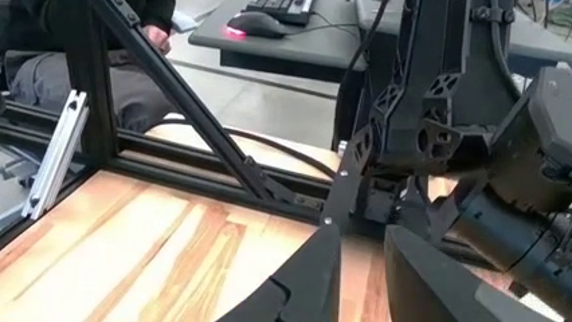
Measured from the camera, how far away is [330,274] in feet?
0.252

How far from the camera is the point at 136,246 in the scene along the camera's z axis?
480mm

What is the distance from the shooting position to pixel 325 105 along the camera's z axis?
2852mm

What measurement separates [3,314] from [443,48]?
43.9cm

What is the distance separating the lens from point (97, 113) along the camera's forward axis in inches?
21.47

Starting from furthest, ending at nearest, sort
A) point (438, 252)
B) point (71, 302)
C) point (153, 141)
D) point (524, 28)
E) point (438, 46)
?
point (524, 28) → point (153, 141) → point (71, 302) → point (438, 46) → point (438, 252)

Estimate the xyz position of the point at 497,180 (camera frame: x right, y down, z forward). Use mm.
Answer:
(129, 12, 255)

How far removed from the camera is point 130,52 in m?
0.489

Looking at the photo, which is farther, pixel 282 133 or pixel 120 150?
pixel 282 133

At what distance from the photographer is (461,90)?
0.311m

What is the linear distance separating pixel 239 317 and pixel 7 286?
17.60 inches

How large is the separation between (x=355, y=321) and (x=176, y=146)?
1.133 feet

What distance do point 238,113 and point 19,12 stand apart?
1563 millimetres

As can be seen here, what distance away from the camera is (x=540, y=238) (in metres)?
0.258

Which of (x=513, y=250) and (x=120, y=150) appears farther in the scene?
(x=120, y=150)

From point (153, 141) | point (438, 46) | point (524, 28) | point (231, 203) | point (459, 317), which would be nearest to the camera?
point (459, 317)

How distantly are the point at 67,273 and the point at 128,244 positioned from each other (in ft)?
0.203

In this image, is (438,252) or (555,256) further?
(555,256)

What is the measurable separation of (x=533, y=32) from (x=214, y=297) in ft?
2.980

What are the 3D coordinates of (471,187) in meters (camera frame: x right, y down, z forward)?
(0.127, 0.018, 0.287)

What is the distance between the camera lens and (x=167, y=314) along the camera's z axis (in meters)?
0.409

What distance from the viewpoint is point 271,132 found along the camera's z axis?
2470mm

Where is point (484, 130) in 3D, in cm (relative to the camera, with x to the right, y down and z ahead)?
(13.7, -2.1, 29.1)
